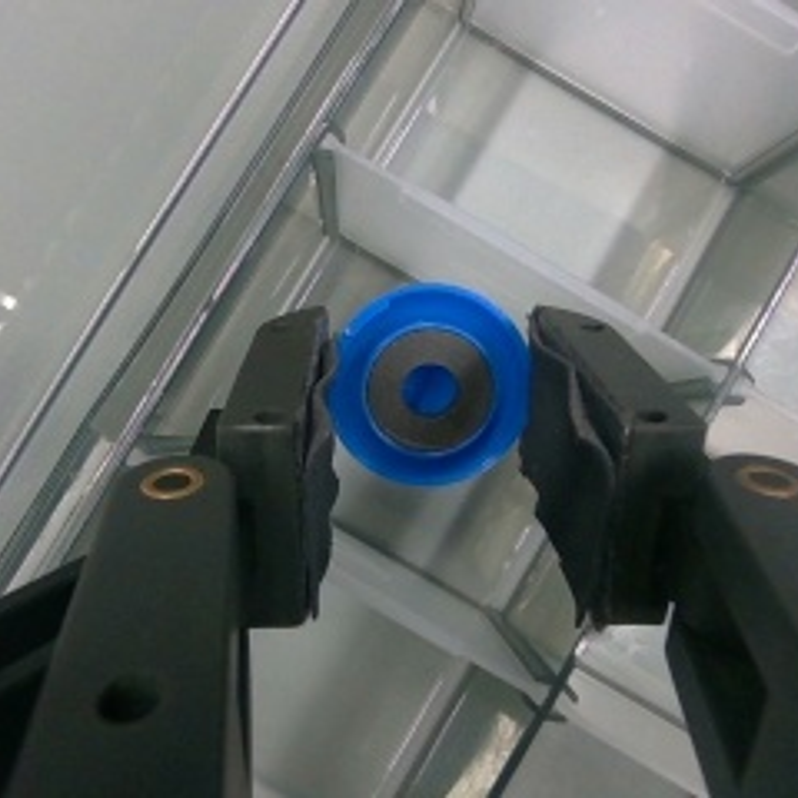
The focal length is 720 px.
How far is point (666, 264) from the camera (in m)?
0.136
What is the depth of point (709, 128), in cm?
12.8
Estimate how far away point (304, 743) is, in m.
0.129
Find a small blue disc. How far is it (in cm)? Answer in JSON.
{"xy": [427, 397], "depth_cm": 9.6}
